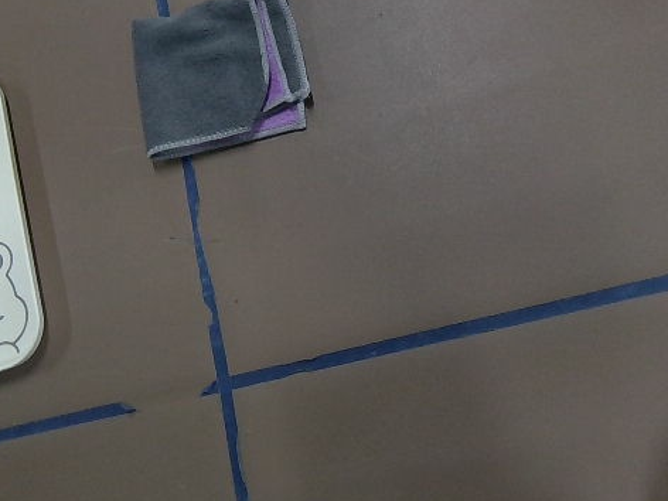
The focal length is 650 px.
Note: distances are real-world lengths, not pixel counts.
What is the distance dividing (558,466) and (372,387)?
12.6 cm

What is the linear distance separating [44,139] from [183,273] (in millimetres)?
181

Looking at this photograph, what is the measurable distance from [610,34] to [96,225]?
408 mm

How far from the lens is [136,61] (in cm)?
52.2

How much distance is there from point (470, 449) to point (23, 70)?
0.484m

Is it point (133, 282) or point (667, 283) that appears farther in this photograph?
point (133, 282)

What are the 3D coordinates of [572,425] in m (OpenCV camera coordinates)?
(0.150, 0.110, 0.419)

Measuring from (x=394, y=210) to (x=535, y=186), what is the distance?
0.097m

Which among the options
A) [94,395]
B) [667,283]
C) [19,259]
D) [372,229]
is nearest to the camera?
[667,283]

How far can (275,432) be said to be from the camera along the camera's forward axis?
46.2 cm

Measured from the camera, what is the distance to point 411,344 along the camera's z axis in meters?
0.450

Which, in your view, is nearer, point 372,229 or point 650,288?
point 650,288

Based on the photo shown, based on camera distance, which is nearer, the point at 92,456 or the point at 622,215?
the point at 622,215

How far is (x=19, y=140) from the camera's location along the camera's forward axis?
55.6cm

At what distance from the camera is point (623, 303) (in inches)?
16.67

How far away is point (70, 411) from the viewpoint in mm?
503

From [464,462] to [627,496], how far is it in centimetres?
9.7

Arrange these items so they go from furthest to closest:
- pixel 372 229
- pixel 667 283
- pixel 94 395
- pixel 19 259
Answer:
pixel 19 259
pixel 94 395
pixel 372 229
pixel 667 283

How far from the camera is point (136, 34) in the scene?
524 millimetres

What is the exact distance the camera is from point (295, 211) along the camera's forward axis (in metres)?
0.486

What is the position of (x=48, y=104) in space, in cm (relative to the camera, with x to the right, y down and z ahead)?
(-24.6, -12.7, 55.5)

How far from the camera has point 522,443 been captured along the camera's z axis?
424 millimetres

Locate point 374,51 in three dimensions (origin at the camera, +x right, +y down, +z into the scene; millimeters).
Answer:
(30, -149, 492)
